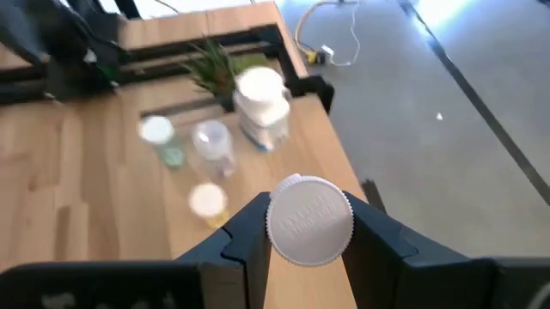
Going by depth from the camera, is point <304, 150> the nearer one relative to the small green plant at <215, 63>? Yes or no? Yes
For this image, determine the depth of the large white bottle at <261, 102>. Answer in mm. 241mm
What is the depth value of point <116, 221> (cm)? 41cm
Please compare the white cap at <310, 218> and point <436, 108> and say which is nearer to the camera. The white cap at <310, 218>
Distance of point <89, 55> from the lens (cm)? 48cm
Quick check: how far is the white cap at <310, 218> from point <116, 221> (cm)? 42cm
